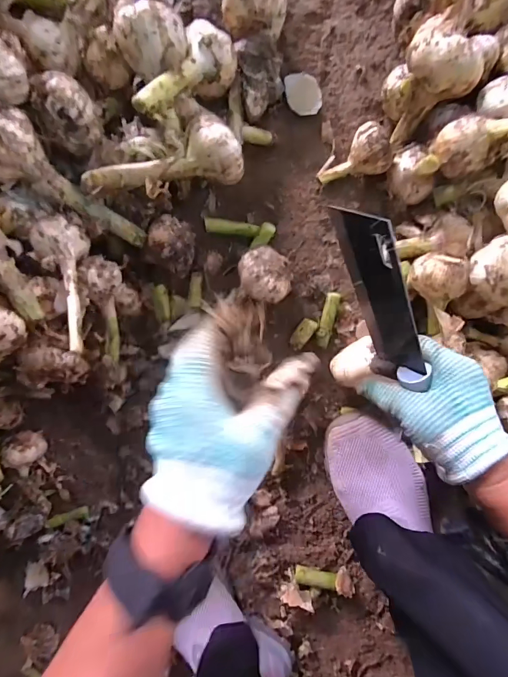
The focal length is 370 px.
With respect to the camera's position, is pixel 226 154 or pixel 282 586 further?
pixel 282 586

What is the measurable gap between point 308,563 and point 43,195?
0.476 meters

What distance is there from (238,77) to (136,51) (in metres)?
0.096

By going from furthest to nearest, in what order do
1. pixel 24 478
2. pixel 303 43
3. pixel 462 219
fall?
pixel 24 478 > pixel 303 43 > pixel 462 219

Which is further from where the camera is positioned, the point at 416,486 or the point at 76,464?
the point at 76,464

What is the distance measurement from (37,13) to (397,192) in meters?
0.347

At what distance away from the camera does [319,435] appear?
1.363ft

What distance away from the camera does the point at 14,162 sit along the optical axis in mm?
314

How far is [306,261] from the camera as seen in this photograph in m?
0.401

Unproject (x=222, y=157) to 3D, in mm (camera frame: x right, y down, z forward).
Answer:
(-25, -157, 337)

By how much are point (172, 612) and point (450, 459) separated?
7.66 inches

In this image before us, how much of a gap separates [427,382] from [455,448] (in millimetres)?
50

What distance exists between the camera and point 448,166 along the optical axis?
0.319 m

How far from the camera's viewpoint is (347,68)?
385mm

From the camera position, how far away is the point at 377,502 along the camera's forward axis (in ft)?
1.188

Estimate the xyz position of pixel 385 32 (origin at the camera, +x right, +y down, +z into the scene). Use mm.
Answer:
(135, -307, 380)

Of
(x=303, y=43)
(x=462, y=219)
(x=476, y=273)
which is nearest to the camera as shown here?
(x=476, y=273)

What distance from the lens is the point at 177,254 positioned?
371mm

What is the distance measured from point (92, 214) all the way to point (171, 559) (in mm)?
286

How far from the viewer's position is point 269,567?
431mm

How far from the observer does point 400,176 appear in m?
0.358

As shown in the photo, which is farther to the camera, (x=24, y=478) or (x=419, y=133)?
(x=24, y=478)

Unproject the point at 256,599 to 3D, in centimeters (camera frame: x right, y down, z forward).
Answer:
(0.5, 32.7, 44.1)
